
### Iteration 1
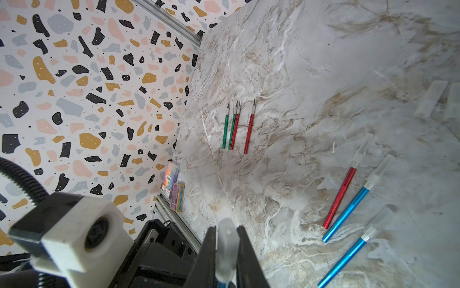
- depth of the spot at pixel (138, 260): 14 centimetres.
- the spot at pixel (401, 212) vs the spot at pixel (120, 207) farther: The spot at pixel (120, 207).

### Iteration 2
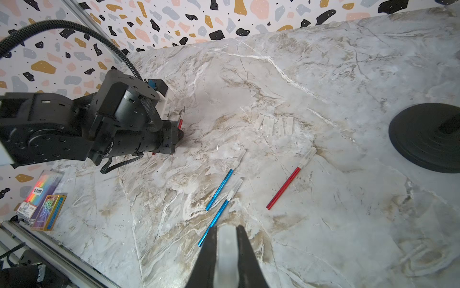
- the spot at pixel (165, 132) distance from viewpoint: 34 centimetres.
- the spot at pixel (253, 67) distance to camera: 47 centimetres.
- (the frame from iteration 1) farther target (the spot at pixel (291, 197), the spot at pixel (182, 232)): The spot at pixel (182, 232).
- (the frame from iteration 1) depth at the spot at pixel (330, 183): 25 centimetres.
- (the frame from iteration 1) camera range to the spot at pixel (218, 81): 56 centimetres.
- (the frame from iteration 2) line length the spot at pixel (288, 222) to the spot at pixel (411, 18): 53 centimetres.
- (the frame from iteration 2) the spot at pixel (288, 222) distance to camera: 28 centimetres.
